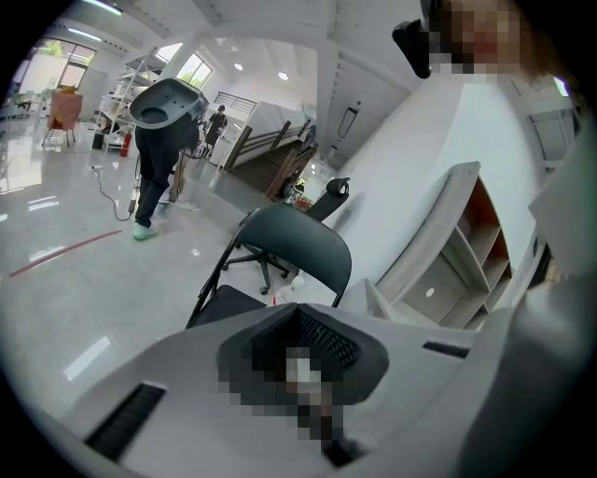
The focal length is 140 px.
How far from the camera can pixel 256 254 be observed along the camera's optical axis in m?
1.272

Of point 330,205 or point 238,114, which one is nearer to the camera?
point 330,205

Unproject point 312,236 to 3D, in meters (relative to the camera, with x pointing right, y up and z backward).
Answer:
(0.052, -0.001, -0.496)

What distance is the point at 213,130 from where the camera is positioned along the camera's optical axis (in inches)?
119.55

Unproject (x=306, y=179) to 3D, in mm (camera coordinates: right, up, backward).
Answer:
(263, 1828, -4342)

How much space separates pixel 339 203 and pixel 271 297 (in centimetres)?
95.2

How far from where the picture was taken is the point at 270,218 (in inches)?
18.25

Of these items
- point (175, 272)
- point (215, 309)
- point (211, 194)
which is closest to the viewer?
point (215, 309)

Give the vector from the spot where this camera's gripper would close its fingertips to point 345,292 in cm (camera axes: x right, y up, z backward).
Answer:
(20.3, -19.8, -47.6)

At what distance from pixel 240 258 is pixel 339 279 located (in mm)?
968

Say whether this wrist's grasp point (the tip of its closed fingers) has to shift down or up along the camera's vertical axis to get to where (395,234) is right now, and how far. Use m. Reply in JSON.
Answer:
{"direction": "up", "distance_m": 0.060}

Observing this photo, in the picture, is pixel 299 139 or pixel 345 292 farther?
pixel 299 139

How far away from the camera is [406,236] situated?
1.509 ft

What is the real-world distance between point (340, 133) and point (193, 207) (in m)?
3.588

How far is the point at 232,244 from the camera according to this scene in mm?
434

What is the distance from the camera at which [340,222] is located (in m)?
1.279

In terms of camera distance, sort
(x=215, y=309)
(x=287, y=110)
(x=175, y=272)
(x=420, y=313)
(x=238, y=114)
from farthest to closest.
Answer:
(x=287, y=110), (x=238, y=114), (x=175, y=272), (x=420, y=313), (x=215, y=309)

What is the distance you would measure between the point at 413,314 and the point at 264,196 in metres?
3.664

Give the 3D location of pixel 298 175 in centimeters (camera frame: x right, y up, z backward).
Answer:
(2.3, 198.9, -433.9)

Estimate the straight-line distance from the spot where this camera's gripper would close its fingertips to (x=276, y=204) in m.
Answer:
0.413

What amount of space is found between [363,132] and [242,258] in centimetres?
360.8

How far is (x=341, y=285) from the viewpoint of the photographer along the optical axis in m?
0.500

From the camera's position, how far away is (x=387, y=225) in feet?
1.861

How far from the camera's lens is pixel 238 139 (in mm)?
3100

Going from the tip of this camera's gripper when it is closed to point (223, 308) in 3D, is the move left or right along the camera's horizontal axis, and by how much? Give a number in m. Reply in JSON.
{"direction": "left", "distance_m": 0.266}

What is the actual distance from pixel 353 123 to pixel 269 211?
3.485 metres
